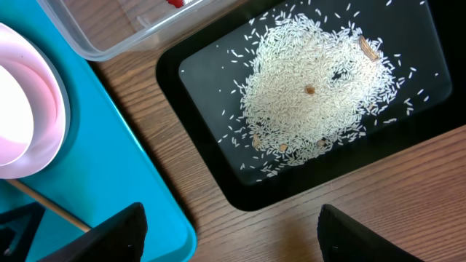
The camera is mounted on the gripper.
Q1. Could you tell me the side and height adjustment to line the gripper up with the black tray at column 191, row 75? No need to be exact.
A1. 44 millimetres to the left; 18 millimetres up

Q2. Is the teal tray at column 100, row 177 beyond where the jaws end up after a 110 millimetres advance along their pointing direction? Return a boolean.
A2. True

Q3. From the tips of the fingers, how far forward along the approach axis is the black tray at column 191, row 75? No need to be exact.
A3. Approximately 191 millimetres

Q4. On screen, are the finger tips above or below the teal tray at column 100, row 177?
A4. Below

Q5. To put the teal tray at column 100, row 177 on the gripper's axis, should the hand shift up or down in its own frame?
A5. Down

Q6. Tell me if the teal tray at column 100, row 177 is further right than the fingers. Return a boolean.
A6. False

